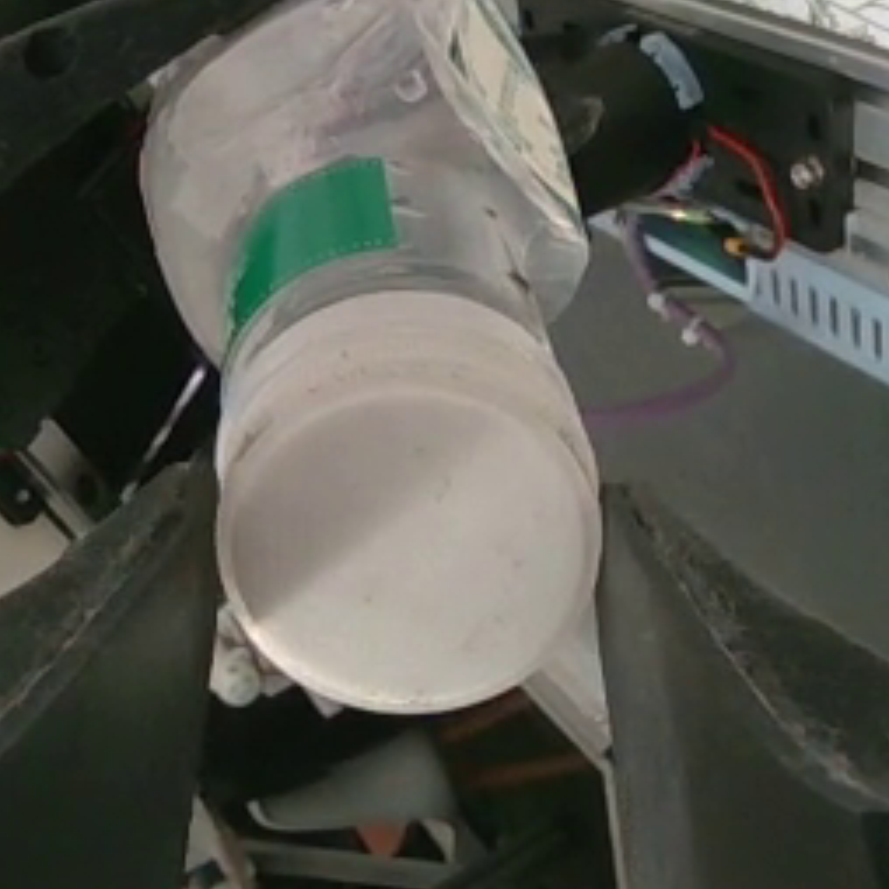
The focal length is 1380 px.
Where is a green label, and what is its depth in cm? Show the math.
Location: (330, 215)
Endpoints: (237, 273), (387, 190)
Span in the image = sqrt((387 - 237)^2 + (273 - 190)^2) = 171 px
True span: about 2.2 cm
Distance = focal length * true span / span in the image = 1380 * 2.2 / 171 = 17.8 cm
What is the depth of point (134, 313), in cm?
26.4
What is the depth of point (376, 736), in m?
2.88
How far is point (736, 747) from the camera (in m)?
0.08
